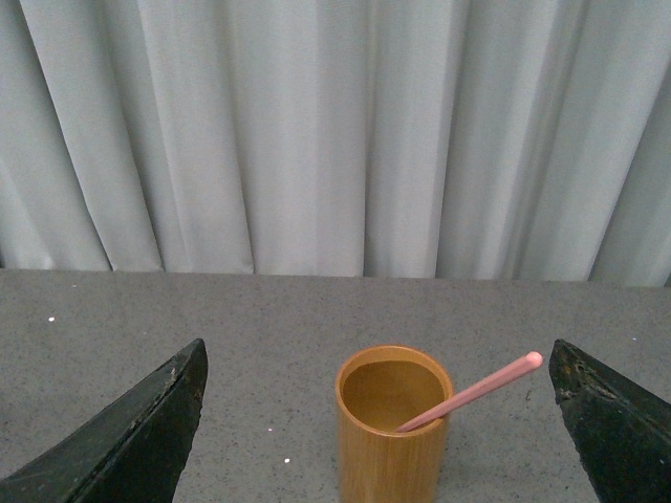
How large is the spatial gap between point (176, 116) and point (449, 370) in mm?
442

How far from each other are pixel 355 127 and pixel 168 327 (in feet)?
1.155

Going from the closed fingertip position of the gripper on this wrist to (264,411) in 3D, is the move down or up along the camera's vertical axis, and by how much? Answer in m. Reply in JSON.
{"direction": "down", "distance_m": 0.136}

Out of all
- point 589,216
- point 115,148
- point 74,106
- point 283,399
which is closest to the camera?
point 283,399

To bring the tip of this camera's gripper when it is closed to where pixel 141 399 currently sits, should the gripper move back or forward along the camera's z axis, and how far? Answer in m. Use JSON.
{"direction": "back", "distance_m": 0.024}

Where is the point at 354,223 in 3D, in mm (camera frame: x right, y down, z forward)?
(28, -48, 602)

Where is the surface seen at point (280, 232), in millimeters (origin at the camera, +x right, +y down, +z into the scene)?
(-82, -37, 622)

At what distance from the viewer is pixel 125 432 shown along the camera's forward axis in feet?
0.226

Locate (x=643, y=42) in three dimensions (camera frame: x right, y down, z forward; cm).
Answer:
(35.3, -24.7, 47.5)

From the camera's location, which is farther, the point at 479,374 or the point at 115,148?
the point at 115,148

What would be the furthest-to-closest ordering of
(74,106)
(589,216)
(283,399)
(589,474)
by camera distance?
(589,216), (74,106), (283,399), (589,474)

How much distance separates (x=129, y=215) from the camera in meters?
0.589

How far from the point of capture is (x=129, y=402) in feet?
0.247

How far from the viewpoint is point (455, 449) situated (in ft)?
1.271

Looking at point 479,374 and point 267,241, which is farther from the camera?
point 267,241

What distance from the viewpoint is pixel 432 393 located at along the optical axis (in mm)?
313

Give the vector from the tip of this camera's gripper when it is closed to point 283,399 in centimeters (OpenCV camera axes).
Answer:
(-6.3, 12.8, 33.8)

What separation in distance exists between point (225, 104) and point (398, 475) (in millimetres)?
451

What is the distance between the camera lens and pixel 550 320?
0.550 m

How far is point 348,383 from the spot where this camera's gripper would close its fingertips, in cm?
21.5

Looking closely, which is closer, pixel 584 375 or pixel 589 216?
pixel 584 375

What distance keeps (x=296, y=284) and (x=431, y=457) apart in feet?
1.220

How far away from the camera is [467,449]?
1.271ft

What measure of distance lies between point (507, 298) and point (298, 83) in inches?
15.95

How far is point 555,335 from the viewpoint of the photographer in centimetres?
52.3

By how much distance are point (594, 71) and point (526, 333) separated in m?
0.343

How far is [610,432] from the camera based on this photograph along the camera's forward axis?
8.0 cm
